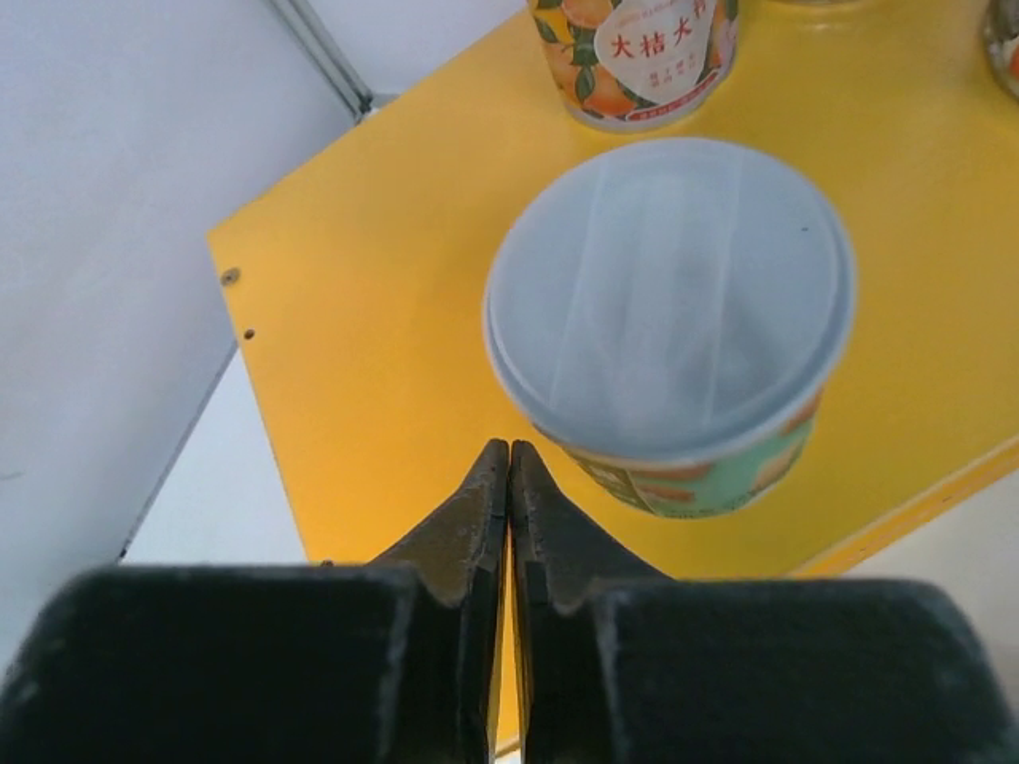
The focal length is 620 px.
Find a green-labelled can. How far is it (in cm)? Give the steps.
Position in the image: (669, 319)
Endpoints: (500, 250), (825, 381)
Size in pixels = sqrt((825 - 500)^2 + (381 - 250)^2) = 350 px
True size ≈ 6.5 cm
Distance from the camera = focal length * true size / size in pixels = 620 * 6.5 / 350 = 11.5 cm
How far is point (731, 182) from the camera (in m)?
0.12
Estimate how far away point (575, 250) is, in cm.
12.1
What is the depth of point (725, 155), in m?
0.12
